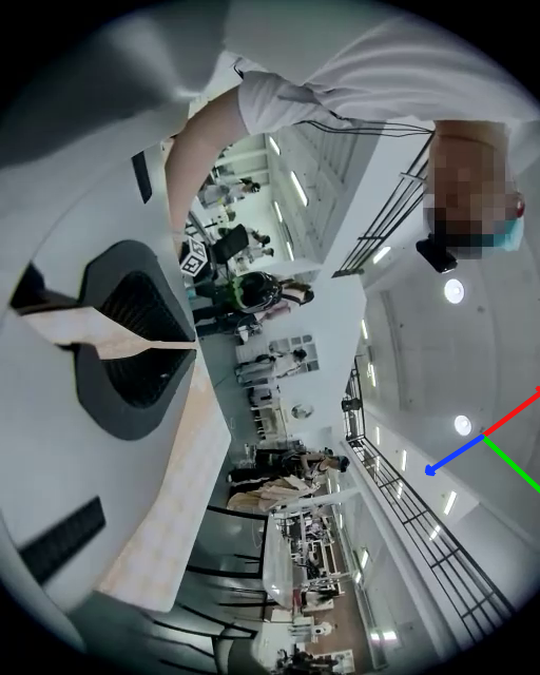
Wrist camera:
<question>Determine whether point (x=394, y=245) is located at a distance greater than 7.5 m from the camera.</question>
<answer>No.</answer>
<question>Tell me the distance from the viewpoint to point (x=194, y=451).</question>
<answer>0.43 m.</answer>
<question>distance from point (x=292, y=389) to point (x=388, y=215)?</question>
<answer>Roughly 4.14 m in a straight line.</answer>
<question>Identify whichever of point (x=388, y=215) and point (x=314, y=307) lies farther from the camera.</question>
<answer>It's point (x=314, y=307).</answer>
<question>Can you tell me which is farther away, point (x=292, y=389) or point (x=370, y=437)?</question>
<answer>It's point (x=370, y=437).</answer>
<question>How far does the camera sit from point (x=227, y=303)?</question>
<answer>Depth: 1.55 m.</answer>
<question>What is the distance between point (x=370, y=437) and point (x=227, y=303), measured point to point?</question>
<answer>approx 9.67 m</answer>
